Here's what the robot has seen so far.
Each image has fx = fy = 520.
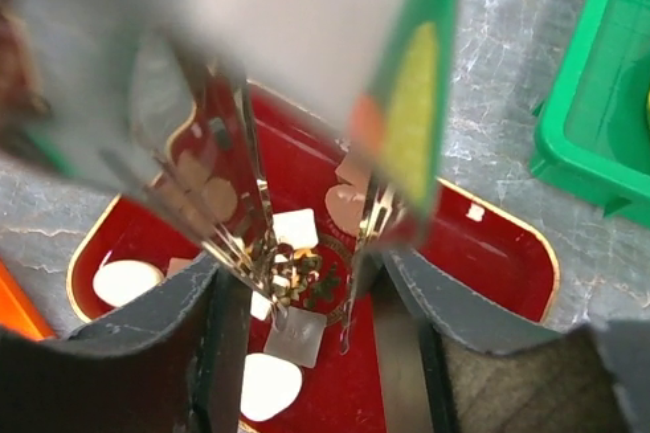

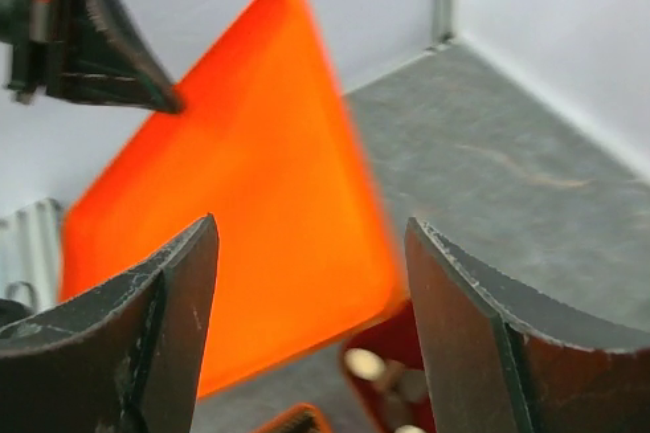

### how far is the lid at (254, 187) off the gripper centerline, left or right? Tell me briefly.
33 mm to the left or so.

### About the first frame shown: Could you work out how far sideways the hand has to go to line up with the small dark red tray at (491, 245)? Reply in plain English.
105 mm to the right to line up with the small dark red tray at (491, 245).

